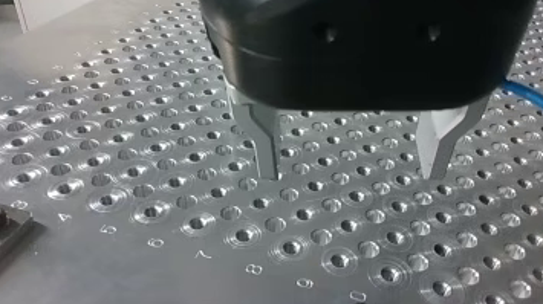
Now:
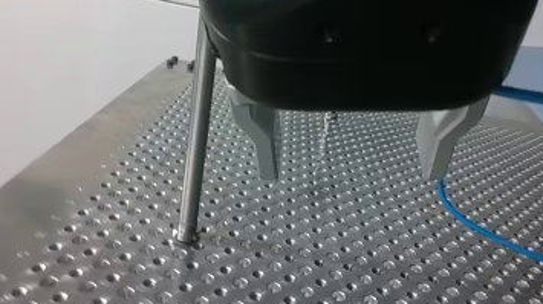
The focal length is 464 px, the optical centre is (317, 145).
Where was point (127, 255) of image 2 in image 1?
[182, 53]
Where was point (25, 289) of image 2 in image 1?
[93, 65]
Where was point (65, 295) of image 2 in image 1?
[123, 72]
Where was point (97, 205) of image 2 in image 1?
[167, 17]
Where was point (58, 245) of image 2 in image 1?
[128, 40]
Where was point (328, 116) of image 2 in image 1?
out of view
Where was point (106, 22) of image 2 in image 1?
out of view
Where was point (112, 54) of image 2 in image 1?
out of view
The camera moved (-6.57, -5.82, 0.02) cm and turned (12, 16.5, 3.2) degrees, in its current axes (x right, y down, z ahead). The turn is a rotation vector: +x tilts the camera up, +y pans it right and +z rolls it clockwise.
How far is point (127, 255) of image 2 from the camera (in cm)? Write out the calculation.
In image 1: (182, 53)
Lens distortion: small
Corrected for the turn = (182, 53) rotated by (-12, -16.5, -3.2) degrees = (20, 159)
Disparity in x = 20 − 127 = -107 px
Pixels from centre = 20 − 317 = -297 px
Depth = (focal length × move right − pixels from centre × move ahead) ÷ disparity = (464 × (-6.57) − (-297) × 0.02) ÷ (-107) = (-3048.48 − (-5.94)) ÷ (-107) = -3042.54 ÷ (-107) = 28.4 cm
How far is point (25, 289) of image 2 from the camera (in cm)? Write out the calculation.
In image 1: (93, 65)
Lens distortion: small
Corrected for the turn = (93, 65) rotated by (-12, -16.5, -3.2) degrees = (-103, 176)
Disparity in x = -103 − 25 = -128 px
Pixels from centre = -103 − 317 = -420 px
Depth = (focal length × move right − pixels from centre × move ahead) ÷ disparity = (464 × (-6.57) − (-420) × 0.02) ÷ (-128) = (-3048.48 − (-8.4)) ÷ (-128) = -3040.08 ÷ (-128) = 23.8 cm
